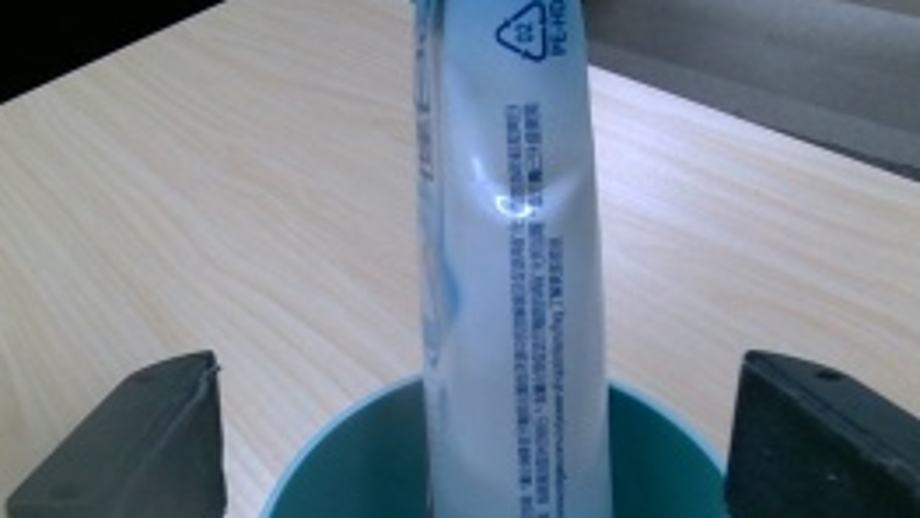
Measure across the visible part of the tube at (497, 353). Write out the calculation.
Real size ≈ 2.7 cm
Opposite edges: (426, 356), (604, 350)
Size in pixels = √((604 − 426)² + (356 − 350)²) = 178 px
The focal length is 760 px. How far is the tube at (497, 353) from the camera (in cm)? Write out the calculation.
Depth = focal length × real size / size in pixels = 760 × 2.7 / 178 = 11.5 cm
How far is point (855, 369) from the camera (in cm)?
26.3
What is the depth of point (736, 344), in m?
0.277
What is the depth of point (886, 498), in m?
0.069
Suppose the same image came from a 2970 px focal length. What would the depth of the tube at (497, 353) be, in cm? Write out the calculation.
Depth = focal length × real size / size in pixels = 2970 × 2.7 / 178 = 45.1 cm
